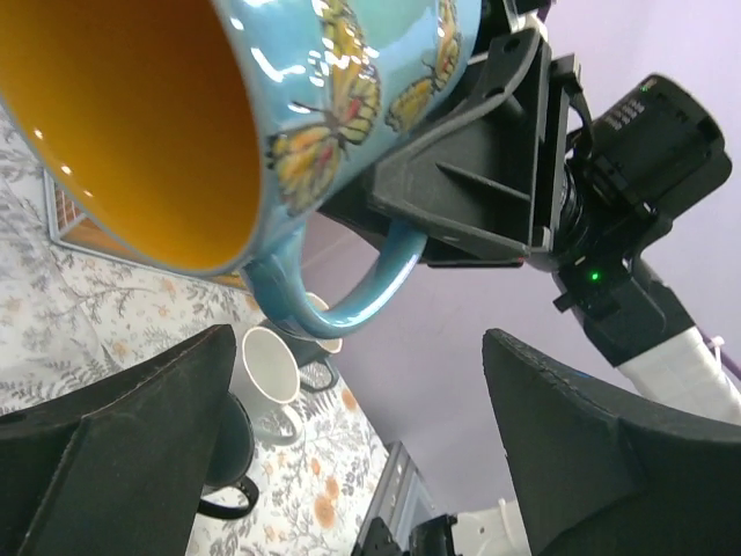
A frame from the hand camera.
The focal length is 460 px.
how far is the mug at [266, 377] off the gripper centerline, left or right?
4.1 inches left
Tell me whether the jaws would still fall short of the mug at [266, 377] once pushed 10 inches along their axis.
no
